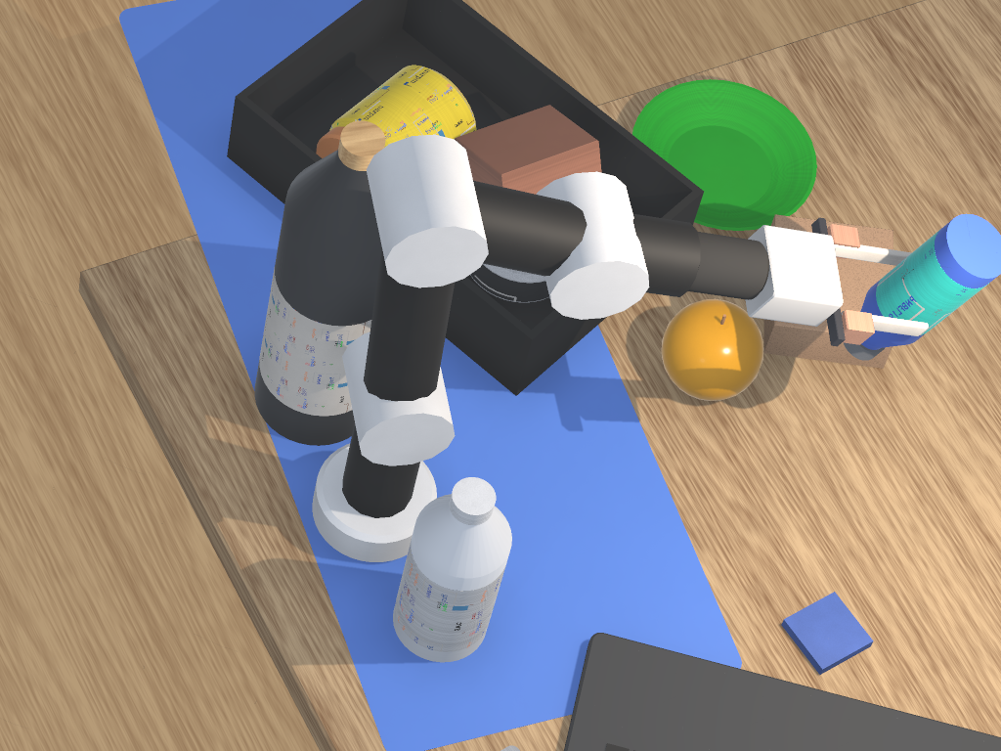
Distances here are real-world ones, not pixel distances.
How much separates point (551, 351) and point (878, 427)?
0.840 ft

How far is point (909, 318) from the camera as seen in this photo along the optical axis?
2.357 m

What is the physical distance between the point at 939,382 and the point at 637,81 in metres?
1.098

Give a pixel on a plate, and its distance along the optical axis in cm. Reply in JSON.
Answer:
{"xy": [732, 151], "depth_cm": 271.8}

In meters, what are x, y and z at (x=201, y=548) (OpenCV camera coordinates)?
(-0.283, 0.164, 3.263)

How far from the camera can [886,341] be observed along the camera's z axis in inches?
93.97

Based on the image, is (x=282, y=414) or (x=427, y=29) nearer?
(x=282, y=414)

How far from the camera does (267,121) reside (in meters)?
2.574

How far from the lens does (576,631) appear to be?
245.7 centimetres

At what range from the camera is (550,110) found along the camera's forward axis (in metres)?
2.623

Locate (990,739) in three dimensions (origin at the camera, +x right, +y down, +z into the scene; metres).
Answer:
(0.348, 0.259, 2.444)

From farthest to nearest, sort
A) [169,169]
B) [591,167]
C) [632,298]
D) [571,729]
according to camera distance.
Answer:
[169,169] → [591,167] → [571,729] → [632,298]

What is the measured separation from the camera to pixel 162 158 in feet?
11.517

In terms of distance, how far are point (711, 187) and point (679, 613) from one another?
387mm

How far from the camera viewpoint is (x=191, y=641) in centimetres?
320.5

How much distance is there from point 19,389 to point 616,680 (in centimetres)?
107.7

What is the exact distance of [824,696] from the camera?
244.4 cm

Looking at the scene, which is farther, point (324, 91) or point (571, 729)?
point (324, 91)
